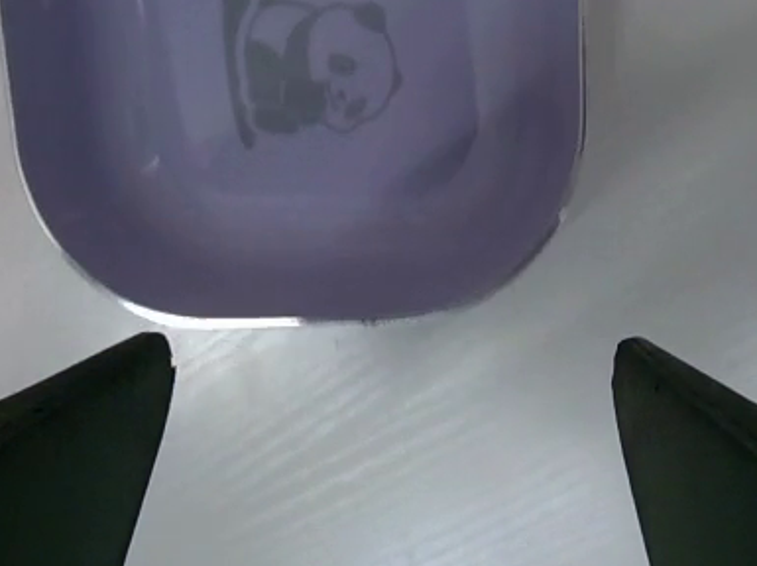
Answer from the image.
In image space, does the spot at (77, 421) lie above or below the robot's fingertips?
below
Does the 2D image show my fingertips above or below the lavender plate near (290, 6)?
below
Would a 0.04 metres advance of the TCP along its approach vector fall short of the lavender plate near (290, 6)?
yes
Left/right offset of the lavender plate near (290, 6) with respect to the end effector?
left: 3.0 centimetres
